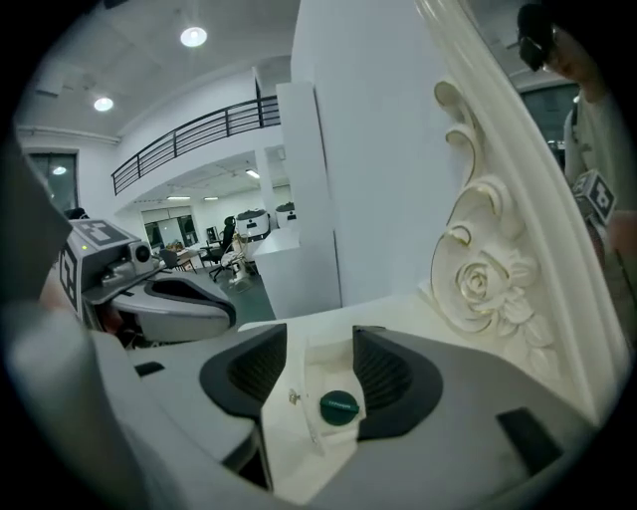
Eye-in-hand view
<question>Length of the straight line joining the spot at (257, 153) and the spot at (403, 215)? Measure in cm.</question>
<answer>343</answer>
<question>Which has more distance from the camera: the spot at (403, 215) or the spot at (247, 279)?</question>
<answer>spot at (247, 279)</answer>
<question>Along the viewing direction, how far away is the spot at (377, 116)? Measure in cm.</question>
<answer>27</answer>
